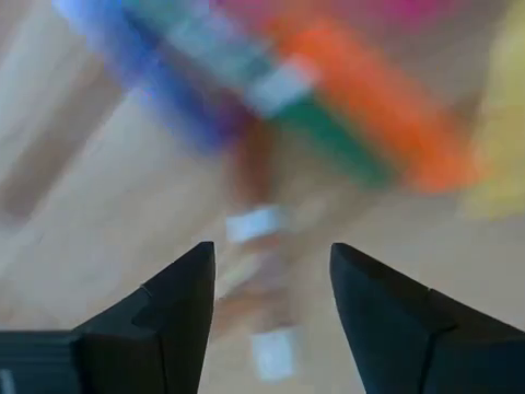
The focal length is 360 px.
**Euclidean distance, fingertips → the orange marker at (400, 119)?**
~6.6 cm

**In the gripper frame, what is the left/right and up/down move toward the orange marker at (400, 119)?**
4.4 cm to the right and 4.0 cm up

